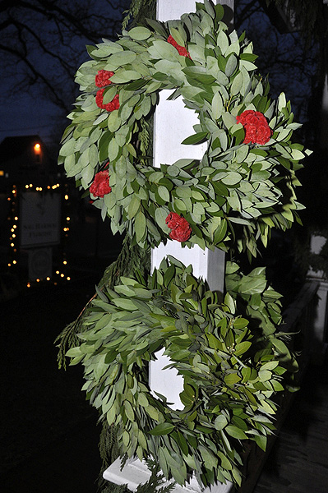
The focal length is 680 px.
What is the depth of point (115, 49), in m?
1.401
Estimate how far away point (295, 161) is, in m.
1.435
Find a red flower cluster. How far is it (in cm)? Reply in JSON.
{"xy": [99, 94], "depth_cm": 143.0}
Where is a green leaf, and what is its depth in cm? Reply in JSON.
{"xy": [140, 226], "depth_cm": 141.7}
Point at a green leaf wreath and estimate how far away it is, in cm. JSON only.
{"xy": [202, 361], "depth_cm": 137.1}
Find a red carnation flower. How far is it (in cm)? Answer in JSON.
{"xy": [255, 127], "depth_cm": 132.7}
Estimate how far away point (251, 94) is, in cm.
135.7
